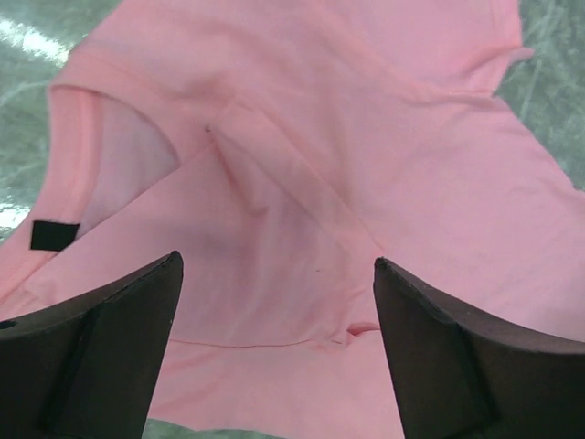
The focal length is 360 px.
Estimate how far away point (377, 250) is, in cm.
28.2
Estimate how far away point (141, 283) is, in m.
0.111
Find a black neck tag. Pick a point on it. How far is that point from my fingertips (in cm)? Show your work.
Where the fingertips would meet: at (276, 264), depth ≈ 14.9 cm
Black neck tag: at (55, 236), depth ≈ 19.5 cm
Forward = object depth − fingertip depth = 19.5 − 14.9 = 4.6 cm
Right of the fingertips ≈ -12.4 cm
Down from the fingertips ≈ -1.0 cm
Straight-line distance = √(forward² + right² + down²) = √(4.6² + (-12.4)² + (-1.0)²) = 13.3 cm
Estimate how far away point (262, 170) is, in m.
0.231
